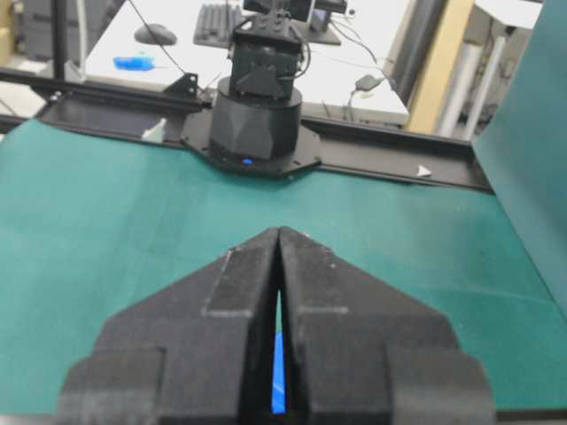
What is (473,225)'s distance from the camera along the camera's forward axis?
79.7cm

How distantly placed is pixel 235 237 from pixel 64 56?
21.81 inches

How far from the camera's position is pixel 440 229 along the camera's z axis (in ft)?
2.523

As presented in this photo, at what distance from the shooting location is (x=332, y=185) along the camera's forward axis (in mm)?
822

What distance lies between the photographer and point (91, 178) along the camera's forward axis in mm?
713

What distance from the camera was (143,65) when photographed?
1.115 metres

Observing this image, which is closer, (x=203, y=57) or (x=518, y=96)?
(x=518, y=96)

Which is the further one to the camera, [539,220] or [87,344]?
[539,220]

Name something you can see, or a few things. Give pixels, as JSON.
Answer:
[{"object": "blue gear", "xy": [278, 372]}]

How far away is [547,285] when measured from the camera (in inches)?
27.21

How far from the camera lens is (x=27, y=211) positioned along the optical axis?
62.7cm

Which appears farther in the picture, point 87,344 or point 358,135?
point 358,135

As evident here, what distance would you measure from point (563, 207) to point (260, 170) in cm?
37.7

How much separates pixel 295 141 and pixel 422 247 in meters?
0.242

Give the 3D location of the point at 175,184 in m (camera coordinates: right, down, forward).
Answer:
(-0.133, -0.047, 0.739)

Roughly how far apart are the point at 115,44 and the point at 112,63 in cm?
12.7

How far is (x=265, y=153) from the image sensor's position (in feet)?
2.607

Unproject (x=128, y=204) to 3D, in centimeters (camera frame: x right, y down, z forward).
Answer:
(-17.9, -2.0, 67.8)
